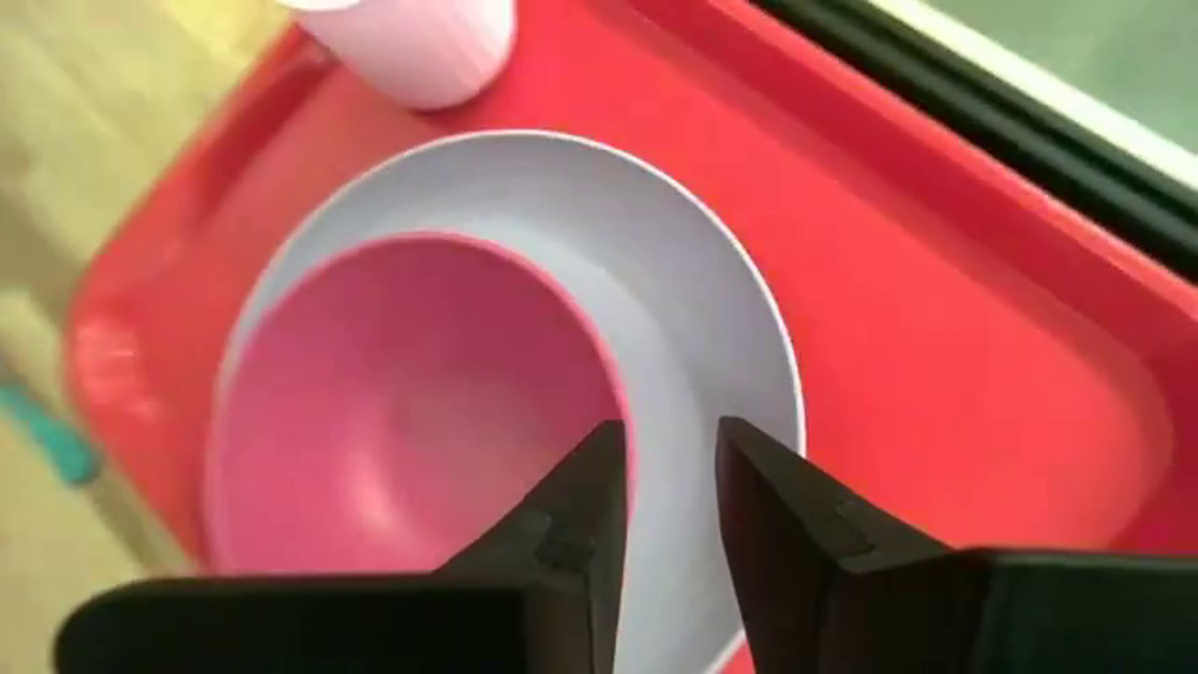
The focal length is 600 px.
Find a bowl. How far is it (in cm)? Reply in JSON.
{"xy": [395, 431], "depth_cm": 25.7}
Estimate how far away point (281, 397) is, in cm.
22.3
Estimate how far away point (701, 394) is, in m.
0.25
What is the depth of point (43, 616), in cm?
31.2
